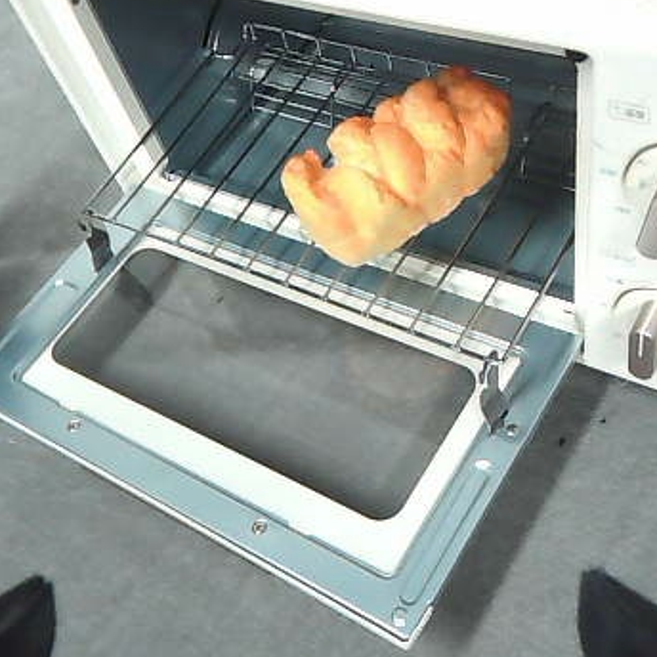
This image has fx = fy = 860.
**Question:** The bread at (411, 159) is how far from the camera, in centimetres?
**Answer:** 38.7 cm

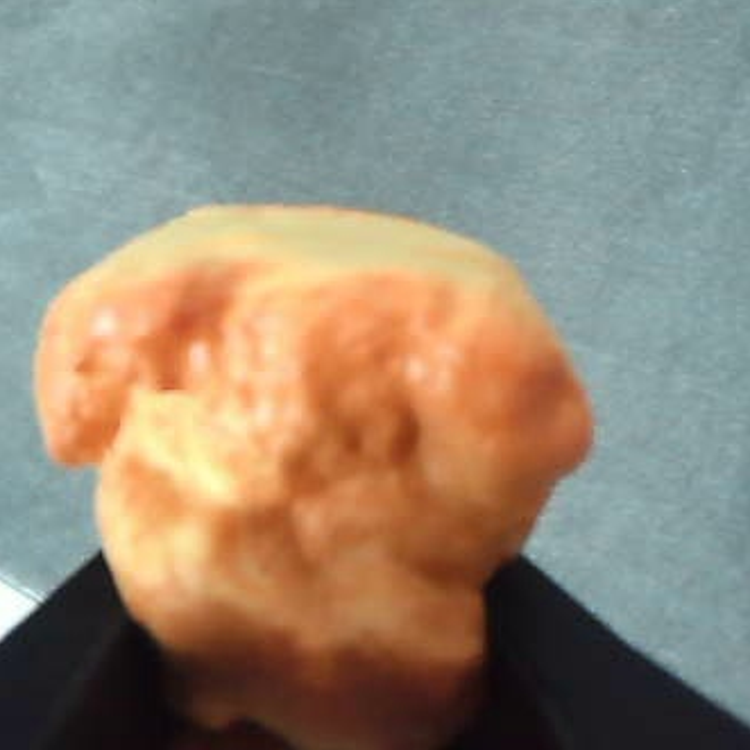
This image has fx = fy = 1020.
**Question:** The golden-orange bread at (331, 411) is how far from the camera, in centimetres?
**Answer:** 8.1 cm

